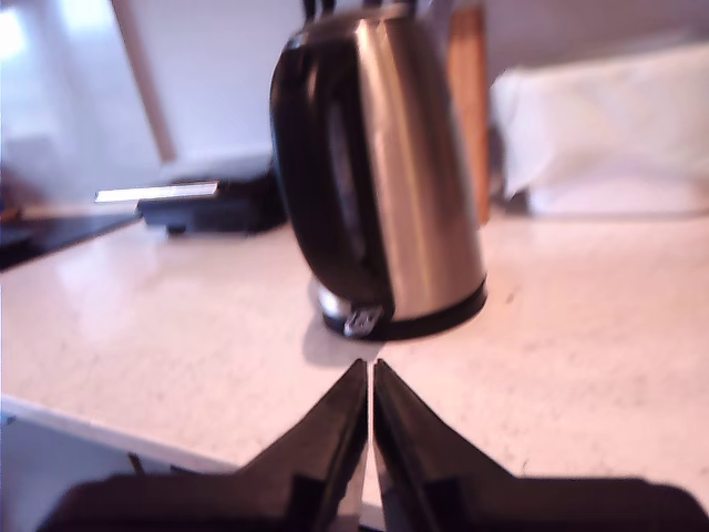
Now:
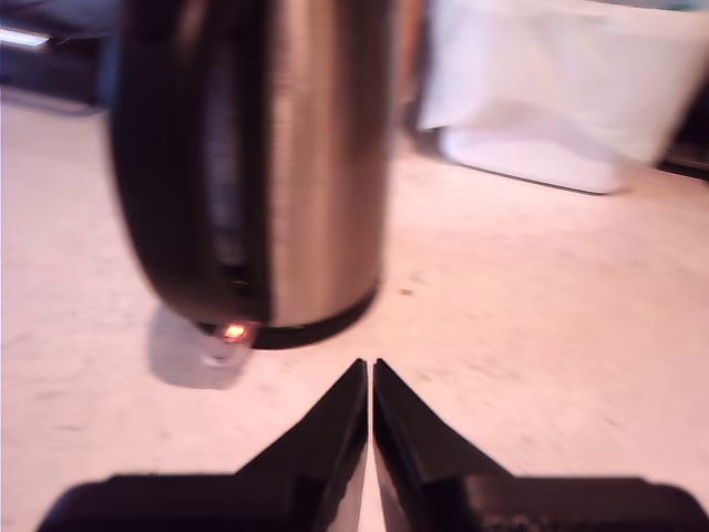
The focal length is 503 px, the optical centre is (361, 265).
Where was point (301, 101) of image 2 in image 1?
[391, 133]
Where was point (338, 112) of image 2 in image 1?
[418, 139]
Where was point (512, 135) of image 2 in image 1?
[588, 181]
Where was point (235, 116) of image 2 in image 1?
[351, 147]
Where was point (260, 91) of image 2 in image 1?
[365, 128]
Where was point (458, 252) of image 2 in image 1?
[552, 271]
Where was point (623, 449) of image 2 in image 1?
out of view
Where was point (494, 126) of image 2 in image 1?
[570, 178]
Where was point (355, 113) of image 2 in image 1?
[430, 140]
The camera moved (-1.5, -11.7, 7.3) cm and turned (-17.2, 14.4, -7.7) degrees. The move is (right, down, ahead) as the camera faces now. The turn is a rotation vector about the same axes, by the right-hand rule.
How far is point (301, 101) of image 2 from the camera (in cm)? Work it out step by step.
Match in image 1: (391, 133)
Lens distortion: small
Without the rotation = (391, 133) rotated by (17.2, -14.4, 7.7) degrees = (290, -54)
Disparity in y = -54 - 101 = -155 px
Pixels from centre = -54 - 265 = -319 px
Depth = (focal length × move down - pixels from centre × move ahead) / disparity = (503 × (-11.7) - (-319) × 7.3) / (-155) = (-5885.1 - (-2328.7)) / (-155) = -3556.4 / (-155) = 22.9 cm
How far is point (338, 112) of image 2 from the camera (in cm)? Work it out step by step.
Match in image 1: (418, 139)
Lens distortion: small
Without the rotation = (418, 139) rotated by (17.2, -14.4, 7.7) degrees = (319, -39)
Disparity in y = -39 - 112 = -151 px
Pixels from centre = -39 - 265 = -304 px
Depth = (focal length × move down - pixels from centre × move ahead) / disparity = (503 × (-11.7) - (-304) × 7.3) / (-151) = (-5885.1 - (-2219.2)) / (-151) = -3665.9 / (-151) = 24.3 cm
